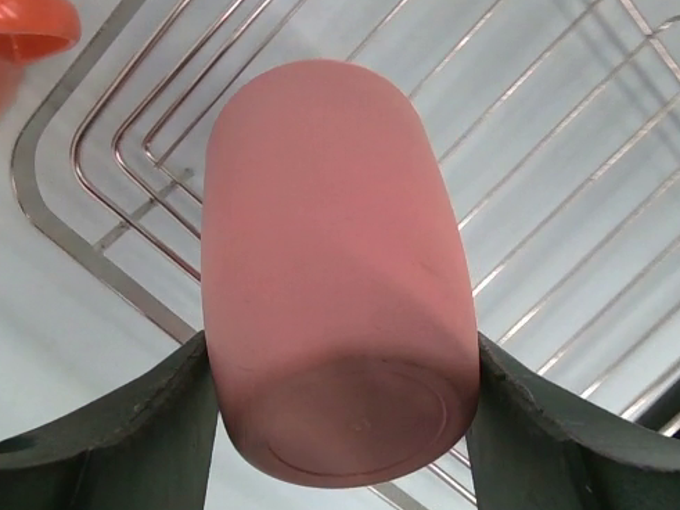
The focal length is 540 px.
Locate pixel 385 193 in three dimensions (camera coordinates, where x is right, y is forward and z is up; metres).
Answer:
(0.010, 0.121, 0.014)

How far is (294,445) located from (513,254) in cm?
20.4

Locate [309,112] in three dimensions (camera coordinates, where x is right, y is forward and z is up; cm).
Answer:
(-0.7, 13.6, 3.5)

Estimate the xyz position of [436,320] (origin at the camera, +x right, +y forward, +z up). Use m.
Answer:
(0.019, 0.107, -0.013)

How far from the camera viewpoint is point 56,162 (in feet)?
0.833

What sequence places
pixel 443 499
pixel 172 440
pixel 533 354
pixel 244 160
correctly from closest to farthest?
1. pixel 172 440
2. pixel 244 160
3. pixel 533 354
4. pixel 443 499

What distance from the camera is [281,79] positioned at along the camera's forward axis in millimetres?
148

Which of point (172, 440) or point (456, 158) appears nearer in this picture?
point (172, 440)

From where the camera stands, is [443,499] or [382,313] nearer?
[382,313]

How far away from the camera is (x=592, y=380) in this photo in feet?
1.025

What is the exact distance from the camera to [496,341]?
29.9cm

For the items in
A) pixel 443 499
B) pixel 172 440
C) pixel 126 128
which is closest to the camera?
pixel 172 440

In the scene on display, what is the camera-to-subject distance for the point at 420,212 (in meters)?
0.122

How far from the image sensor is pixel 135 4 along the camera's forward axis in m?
0.240

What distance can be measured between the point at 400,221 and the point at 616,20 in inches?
8.38

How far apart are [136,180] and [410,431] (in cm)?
19.7

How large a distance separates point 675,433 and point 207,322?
331 mm

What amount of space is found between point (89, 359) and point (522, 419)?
0.824 feet

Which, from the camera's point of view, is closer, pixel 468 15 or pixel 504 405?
pixel 504 405

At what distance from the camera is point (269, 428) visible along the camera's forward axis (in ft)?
0.358

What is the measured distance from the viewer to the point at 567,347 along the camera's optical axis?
0.303 meters

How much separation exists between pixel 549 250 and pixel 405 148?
0.179 m

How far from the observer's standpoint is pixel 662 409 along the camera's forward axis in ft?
1.064
